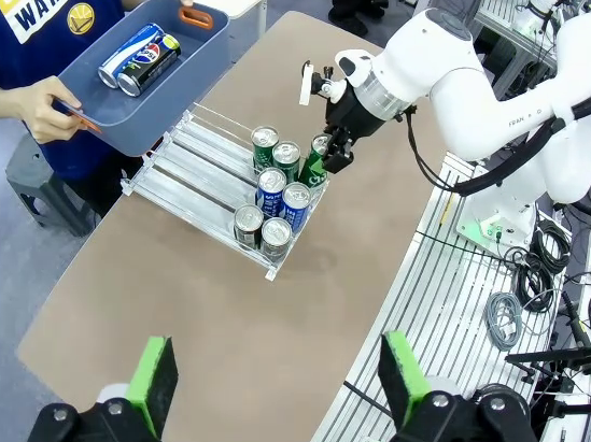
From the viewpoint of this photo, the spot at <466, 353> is 87.5cm away.
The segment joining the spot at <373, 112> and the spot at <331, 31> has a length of 64.1cm.
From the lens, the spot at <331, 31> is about 105.4cm away.
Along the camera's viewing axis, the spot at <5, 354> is 135.5cm out.
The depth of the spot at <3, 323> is 141.0cm.
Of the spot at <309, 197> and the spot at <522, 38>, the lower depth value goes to the spot at <309, 197>.
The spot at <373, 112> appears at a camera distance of 55.3cm.
